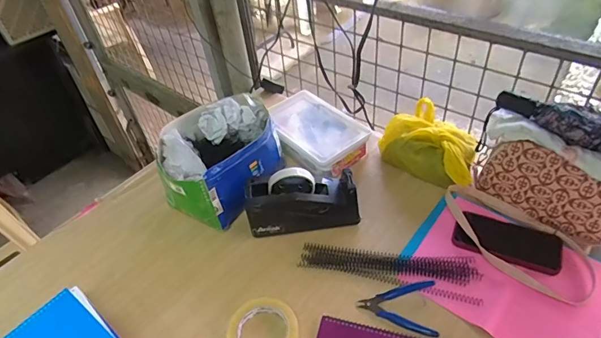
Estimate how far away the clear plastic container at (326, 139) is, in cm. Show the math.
Endpoints: (271, 106), (356, 163)
Real size: about 22.6 cm
Apparent size = sqrt((356 - 271)^2 + (163 - 106)^2) = 102 px
Focal length: about 410 px
Depth = focal length * real size / apparent size = 410 * 22.6 / 102 = 90.8 cm
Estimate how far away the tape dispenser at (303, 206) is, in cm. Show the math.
Endpoints: (245, 209), (357, 194)
Real size: about 20.2 cm
Apparent size = sqrt((357 - 245)^2 + (209 - 194)^2) = 113 px
Depth = focal length * real size / apparent size = 410 * 20.2 / 113 = 73.3 cm
